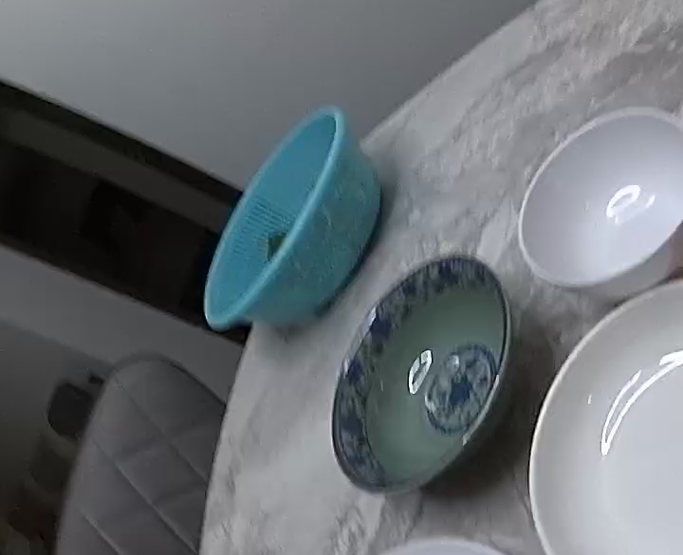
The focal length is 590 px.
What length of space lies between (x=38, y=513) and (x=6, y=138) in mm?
2431

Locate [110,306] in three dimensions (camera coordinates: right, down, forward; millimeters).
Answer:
(-906, 78, 2171)

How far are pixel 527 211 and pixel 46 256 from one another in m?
2.192

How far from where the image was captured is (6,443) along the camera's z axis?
9.106 ft

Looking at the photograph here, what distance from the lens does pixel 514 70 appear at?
1.652 ft

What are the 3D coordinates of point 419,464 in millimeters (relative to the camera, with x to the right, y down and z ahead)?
(47, 111, 333)

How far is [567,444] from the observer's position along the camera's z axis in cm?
25.5

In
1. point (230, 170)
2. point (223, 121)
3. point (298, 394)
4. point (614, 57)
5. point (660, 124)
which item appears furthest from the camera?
point (230, 170)

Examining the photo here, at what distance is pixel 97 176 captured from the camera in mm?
3126

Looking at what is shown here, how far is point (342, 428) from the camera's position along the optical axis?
36.5 centimetres

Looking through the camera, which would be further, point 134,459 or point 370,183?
point 134,459

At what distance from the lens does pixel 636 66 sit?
14.47 inches

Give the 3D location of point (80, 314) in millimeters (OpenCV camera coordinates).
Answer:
(-1001, 95, 2081)

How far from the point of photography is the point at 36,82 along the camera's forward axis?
1.125m

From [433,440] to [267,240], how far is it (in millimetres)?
421

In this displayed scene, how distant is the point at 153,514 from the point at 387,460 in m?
0.610

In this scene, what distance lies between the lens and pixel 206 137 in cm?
126.0

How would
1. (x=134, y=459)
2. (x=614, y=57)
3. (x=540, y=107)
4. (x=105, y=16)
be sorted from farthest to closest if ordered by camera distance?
1. (x=105, y=16)
2. (x=134, y=459)
3. (x=540, y=107)
4. (x=614, y=57)

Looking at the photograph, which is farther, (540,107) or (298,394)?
(298,394)

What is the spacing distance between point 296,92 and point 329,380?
806mm

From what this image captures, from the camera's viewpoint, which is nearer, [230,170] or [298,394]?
[298,394]

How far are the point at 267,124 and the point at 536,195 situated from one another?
99.3cm

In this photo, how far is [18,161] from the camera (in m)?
2.851
